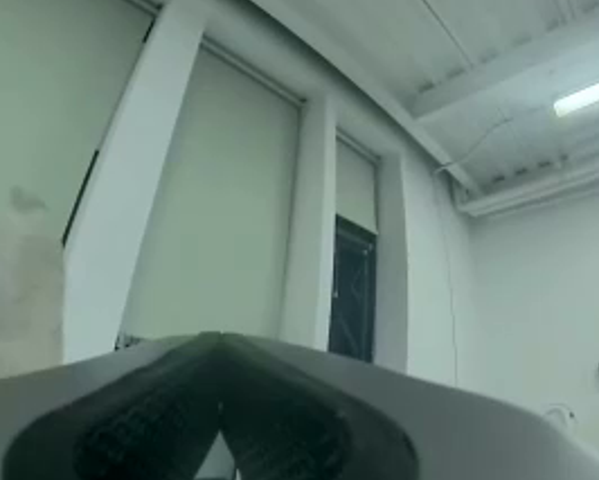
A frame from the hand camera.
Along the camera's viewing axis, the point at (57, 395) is 0.064 m out.
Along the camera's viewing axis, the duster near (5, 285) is 0.118 m out.
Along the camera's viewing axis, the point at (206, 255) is 1.355 m out.
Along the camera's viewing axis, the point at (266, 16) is 1.612 m out.
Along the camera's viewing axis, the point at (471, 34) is 1.765 m out.
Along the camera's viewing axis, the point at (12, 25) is 0.818 m out.
